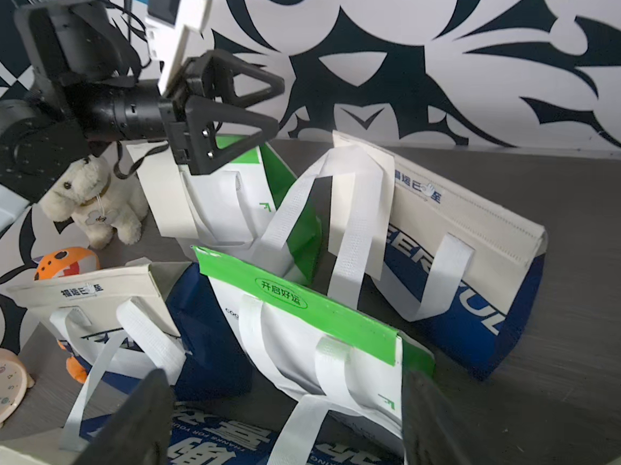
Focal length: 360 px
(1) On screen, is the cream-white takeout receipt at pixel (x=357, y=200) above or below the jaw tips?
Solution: above
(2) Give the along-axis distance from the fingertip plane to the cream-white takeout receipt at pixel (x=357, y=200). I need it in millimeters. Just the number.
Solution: 223
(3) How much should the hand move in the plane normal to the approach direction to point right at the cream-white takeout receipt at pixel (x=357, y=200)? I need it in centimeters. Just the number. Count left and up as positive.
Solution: -5.3, -7.4
